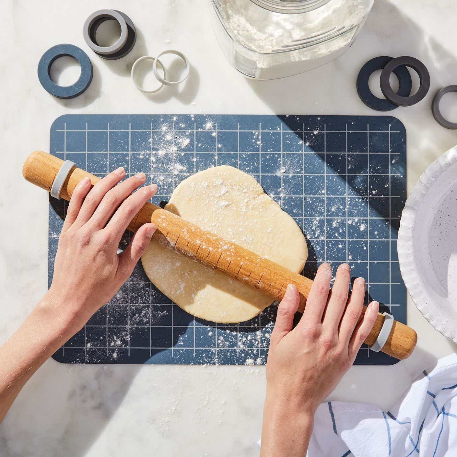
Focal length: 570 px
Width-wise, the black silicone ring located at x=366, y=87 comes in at 6.4cm.
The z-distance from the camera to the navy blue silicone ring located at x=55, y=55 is 66.7cm.
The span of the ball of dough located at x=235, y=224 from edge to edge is 17.1cm.
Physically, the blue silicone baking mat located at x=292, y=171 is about 43.8cm in length.
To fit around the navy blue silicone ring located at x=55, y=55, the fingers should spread 6.4cm.
